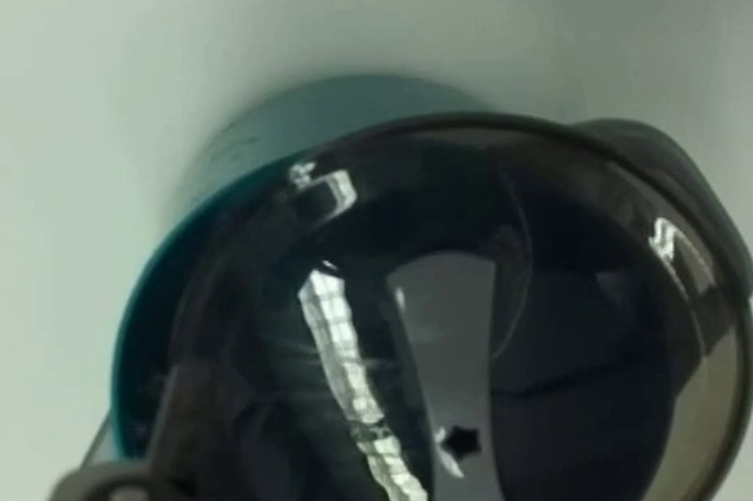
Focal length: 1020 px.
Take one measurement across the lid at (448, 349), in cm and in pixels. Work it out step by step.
Real size ≈ 11.1 cm
Endpoints: (211, 238), (720, 476)
Size in the image = √((720 - 211)² + (476 - 238)²) = 562 px
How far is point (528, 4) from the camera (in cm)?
25.5
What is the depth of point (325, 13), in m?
0.256
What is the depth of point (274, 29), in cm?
25.7
